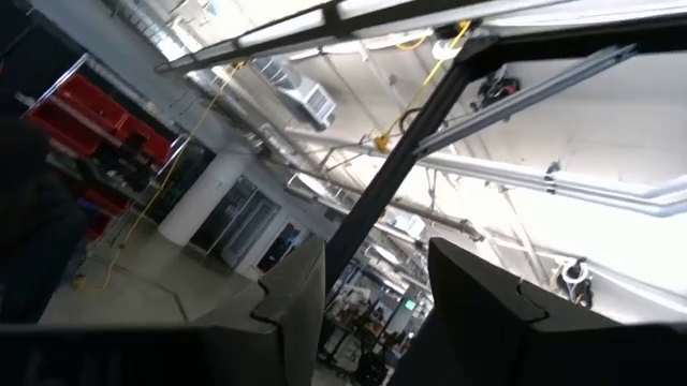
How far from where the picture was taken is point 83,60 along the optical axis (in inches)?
139.98

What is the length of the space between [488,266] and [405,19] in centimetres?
143.0

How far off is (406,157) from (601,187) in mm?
2317

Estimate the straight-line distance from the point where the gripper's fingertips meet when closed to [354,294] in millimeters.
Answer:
5851

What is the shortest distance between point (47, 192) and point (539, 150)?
3.185 m

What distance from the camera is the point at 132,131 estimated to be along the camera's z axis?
3642 millimetres

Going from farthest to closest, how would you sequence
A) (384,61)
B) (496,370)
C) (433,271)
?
(384,61)
(433,271)
(496,370)

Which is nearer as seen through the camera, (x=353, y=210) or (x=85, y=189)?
(x=353, y=210)

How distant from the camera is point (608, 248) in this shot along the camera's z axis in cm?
342.6

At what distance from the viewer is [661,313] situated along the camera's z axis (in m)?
3.693

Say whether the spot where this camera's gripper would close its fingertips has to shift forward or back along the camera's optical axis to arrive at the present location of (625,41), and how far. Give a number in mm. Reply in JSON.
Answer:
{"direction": "forward", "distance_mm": 321}

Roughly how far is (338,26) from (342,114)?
2.780 m

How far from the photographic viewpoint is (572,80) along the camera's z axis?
0.468 m

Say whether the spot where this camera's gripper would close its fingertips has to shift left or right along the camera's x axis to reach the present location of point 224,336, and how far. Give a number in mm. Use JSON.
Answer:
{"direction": "left", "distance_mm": 24}

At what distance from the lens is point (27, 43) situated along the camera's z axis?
3.370 m

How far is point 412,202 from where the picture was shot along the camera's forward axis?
4.778 meters

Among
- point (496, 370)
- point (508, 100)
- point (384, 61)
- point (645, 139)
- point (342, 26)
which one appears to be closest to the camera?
point (496, 370)

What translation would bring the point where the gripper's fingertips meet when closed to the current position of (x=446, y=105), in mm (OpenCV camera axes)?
(157, -170, 468)

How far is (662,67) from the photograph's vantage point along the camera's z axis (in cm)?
176.6

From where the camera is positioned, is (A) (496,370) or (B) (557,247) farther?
(B) (557,247)

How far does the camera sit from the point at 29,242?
50.77 inches

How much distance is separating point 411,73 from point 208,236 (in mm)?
4138

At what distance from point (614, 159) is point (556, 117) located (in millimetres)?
505

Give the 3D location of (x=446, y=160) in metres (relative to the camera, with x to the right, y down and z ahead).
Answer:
(0.937, -0.334, 3.250)

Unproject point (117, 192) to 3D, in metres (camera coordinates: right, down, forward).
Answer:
(-2.262, -0.034, 3.409)

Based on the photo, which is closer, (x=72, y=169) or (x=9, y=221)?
(x=9, y=221)

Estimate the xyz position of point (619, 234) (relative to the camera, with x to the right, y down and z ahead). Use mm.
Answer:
(2512, 352, 3146)
